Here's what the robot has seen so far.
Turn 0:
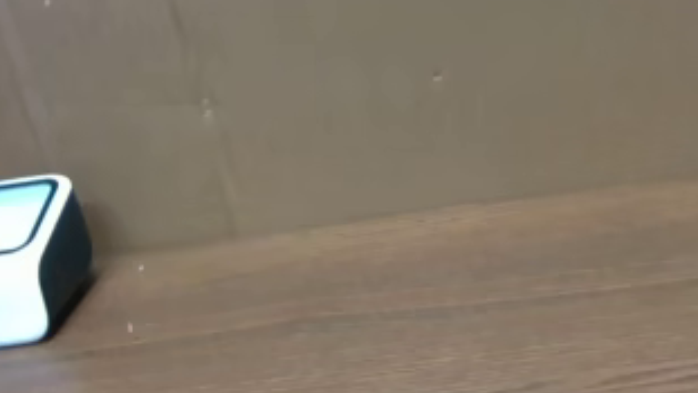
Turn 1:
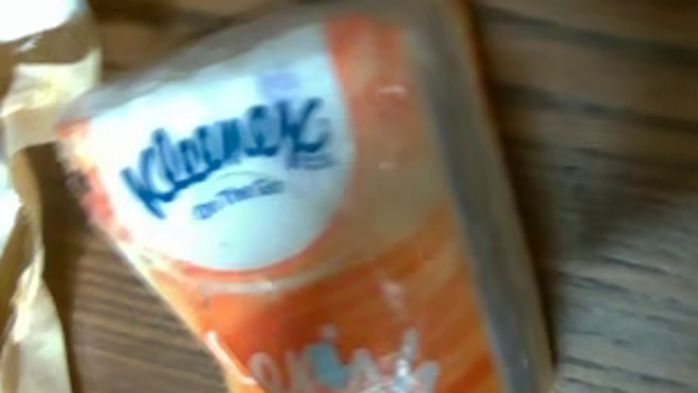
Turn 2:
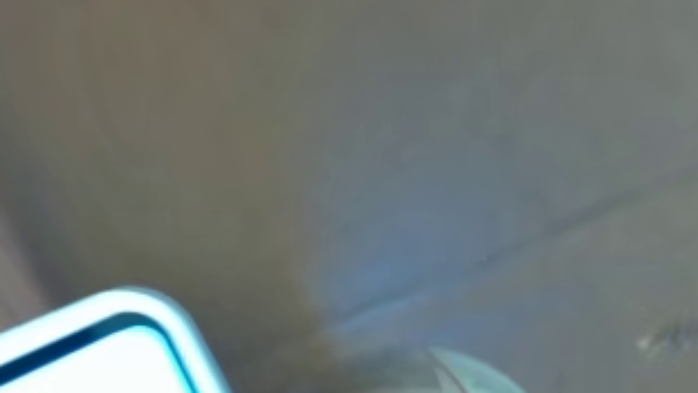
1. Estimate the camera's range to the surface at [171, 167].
28.8 centimetres
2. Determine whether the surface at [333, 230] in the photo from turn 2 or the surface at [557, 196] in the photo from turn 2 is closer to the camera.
the surface at [557, 196] in the photo from turn 2
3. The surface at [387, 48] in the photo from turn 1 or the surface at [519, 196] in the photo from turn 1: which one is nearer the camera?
the surface at [387, 48] in the photo from turn 1
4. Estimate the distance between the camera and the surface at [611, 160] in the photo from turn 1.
10.1 centimetres
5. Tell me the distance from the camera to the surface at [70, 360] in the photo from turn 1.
16.4 centimetres
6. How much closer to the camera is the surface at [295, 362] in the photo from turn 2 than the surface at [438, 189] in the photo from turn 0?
34.8 centimetres
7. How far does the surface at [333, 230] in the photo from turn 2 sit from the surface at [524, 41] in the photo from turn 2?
9.2 centimetres
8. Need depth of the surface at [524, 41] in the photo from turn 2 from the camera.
22.3 centimetres
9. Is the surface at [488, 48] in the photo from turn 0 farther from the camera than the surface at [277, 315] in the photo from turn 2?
yes
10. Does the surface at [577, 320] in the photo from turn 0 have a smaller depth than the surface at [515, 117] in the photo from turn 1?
no
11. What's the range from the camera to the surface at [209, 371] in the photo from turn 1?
15.1 centimetres
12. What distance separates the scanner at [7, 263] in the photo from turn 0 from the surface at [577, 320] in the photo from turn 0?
39.1 centimetres
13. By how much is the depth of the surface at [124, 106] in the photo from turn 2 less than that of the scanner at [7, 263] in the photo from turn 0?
23.6 centimetres
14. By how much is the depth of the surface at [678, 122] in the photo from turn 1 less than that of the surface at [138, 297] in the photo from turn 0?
48.4 centimetres
